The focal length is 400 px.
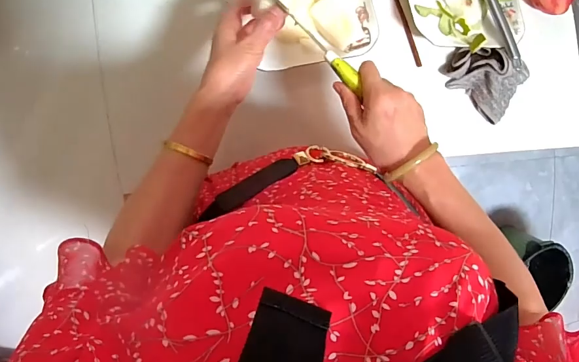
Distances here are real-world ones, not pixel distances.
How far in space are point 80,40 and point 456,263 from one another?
55.9 cm

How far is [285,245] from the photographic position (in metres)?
0.20

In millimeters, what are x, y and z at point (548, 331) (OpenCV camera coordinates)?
(209, 112, 255)

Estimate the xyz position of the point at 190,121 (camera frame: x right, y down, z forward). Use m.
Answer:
(-0.094, -0.057, 0.376)

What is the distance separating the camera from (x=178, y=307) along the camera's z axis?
0.18 meters

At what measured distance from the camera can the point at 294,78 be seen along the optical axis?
54.4 cm

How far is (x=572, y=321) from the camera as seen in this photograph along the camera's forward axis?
1551 mm

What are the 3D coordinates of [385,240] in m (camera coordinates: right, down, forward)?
(0.053, 0.032, 0.216)

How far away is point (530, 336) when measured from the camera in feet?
0.86

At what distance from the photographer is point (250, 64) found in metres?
0.39

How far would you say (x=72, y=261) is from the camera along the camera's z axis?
0.903 feet

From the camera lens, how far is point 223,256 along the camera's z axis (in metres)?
0.20

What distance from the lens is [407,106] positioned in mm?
381
